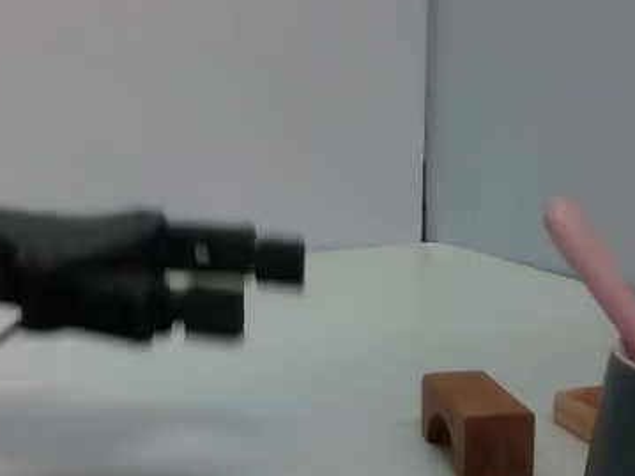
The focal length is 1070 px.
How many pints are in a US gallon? There are eight US pints in a US gallon.
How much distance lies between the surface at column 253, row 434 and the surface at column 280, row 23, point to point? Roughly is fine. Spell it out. forty-eight centimetres
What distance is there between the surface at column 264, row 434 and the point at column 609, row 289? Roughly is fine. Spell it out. twenty-two centimetres
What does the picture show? A black gripper reaches over a white table towards a brown arch-shaped block and a dark container holding a pink stick-like object.
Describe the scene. A white table stands in front of pale grey walls or panels. Near the lower right are a brown arch-shaped block, part of a lighter wooden object, and a dark grey container with a pink stick-like object poking out. Blurry black gripper fingers reach in from the left.
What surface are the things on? A plain white tabletop
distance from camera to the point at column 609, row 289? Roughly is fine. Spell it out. thirty-one centimetres
